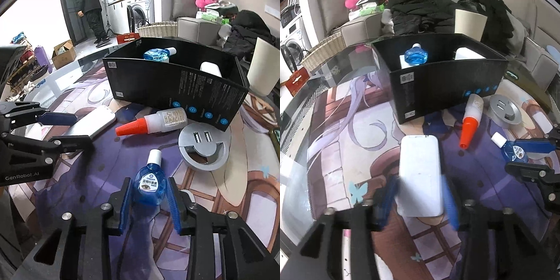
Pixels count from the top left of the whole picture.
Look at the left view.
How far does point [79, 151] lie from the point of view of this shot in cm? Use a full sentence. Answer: The z-distance from the camera to point [79, 151] is 15.9 centimeters.
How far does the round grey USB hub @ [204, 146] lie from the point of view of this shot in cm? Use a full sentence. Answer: The z-distance from the camera to the round grey USB hub @ [204, 146] is 12.5 centimeters.
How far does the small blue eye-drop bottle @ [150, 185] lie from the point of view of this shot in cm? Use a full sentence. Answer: The z-distance from the camera to the small blue eye-drop bottle @ [150, 185] is 11.0 centimeters.
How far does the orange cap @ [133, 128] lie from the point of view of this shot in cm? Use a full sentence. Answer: The z-distance from the camera to the orange cap @ [133, 128] is 14.8 centimeters.
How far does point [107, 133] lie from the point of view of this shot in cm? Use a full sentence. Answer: The z-distance from the camera to point [107, 133] is 17.0 centimeters.
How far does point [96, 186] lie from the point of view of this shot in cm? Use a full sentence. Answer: The z-distance from the camera to point [96, 186] is 13.3 centimeters.
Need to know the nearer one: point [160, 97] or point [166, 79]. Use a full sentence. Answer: Of point [160, 97] and point [166, 79], the shallower in depth is point [166, 79].
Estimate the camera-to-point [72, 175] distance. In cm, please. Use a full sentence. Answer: Relative to the camera, point [72, 175] sits at a depth of 14.2 centimeters.
